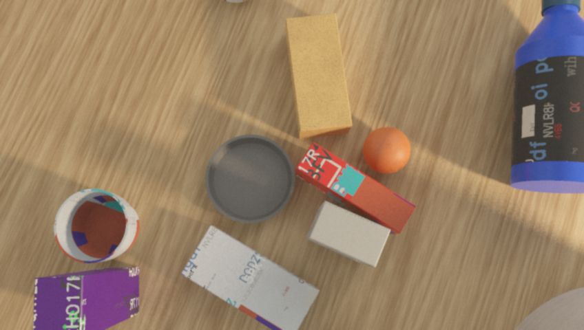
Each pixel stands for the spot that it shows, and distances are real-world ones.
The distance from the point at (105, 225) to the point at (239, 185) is 119 millimeters.
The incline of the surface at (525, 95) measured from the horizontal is 72 deg.
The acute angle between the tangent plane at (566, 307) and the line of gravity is 4 deg.
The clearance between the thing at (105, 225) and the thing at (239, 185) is 61 millimeters.
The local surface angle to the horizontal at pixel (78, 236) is 81 deg.
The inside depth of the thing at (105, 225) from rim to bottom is 44 millimeters.
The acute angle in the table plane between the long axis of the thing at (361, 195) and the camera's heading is 59 deg.
